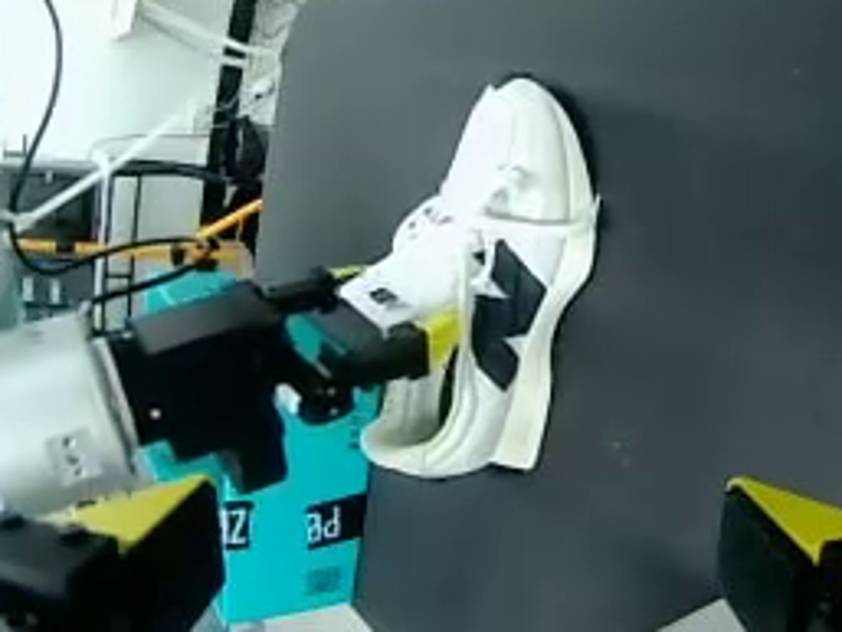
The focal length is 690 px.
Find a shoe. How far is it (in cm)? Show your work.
Pixel: (486, 266)
Endpoints: (411, 472), (525, 78)
Size in the image = sqrt((525 - 411)^2 + (472 - 78)^2) = 410 px
True size ≈ 28.3 cm
Depth = focal length * true size / size in the image = 690 * 28.3 / 410 = 47.6 cm
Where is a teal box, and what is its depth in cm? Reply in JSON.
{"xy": [289, 535], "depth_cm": 63.6}
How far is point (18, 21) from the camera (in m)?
2.556
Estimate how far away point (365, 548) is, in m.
0.688
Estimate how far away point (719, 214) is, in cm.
38.6
